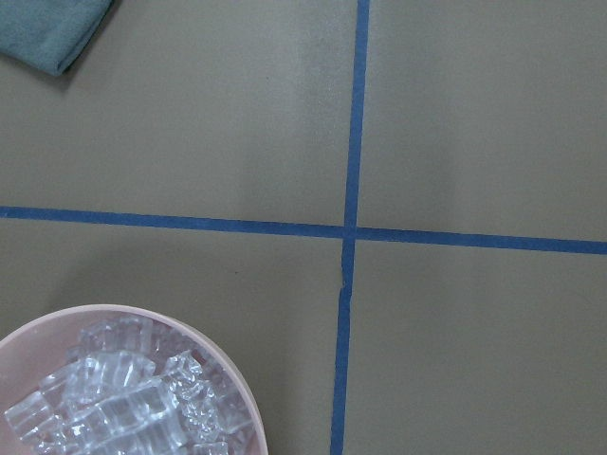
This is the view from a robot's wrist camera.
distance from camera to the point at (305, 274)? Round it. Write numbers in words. thirty-five centimetres
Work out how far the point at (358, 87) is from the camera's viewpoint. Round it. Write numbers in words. thirty-seven centimetres
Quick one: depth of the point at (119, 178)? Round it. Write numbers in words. thirty-seven centimetres
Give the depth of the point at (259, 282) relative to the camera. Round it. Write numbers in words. thirty-five centimetres
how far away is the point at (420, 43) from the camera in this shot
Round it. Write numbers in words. thirty-seven centimetres
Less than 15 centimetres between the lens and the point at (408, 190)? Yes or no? no
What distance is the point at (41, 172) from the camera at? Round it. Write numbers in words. thirty-seven centimetres
